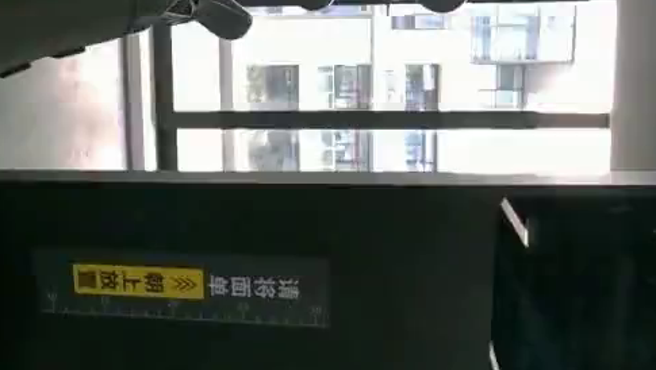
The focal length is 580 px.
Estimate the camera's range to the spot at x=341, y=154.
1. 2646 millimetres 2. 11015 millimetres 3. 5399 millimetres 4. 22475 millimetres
1. 2646 millimetres
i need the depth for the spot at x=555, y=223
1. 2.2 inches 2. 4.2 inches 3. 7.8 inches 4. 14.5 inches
4. 14.5 inches
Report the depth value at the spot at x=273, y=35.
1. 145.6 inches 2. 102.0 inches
2. 102.0 inches
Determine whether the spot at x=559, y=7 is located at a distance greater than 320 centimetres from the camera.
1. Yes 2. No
2. No
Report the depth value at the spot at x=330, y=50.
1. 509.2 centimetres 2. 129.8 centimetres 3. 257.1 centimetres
3. 257.1 centimetres
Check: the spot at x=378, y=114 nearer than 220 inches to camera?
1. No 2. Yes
2. Yes
